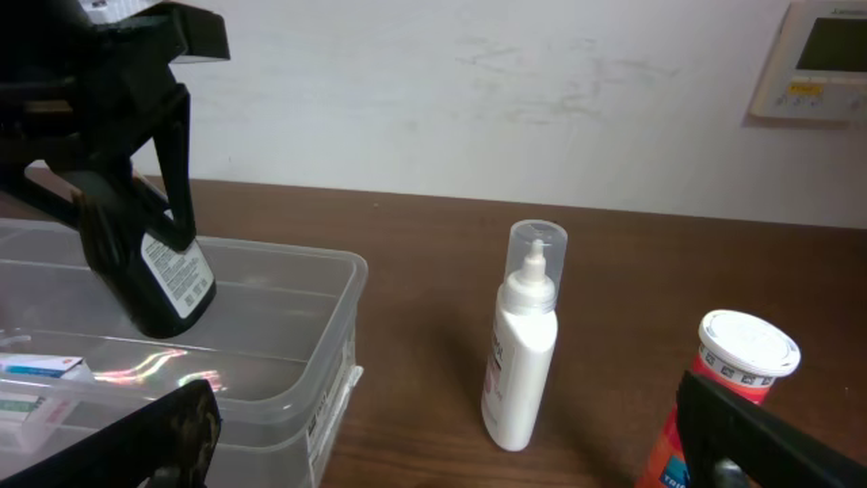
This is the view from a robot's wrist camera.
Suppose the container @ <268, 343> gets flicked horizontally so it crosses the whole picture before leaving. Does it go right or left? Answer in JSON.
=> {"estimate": "right"}
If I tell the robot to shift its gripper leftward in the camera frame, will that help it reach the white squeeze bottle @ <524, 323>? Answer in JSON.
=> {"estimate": "no"}
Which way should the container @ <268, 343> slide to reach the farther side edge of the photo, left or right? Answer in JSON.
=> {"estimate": "right"}
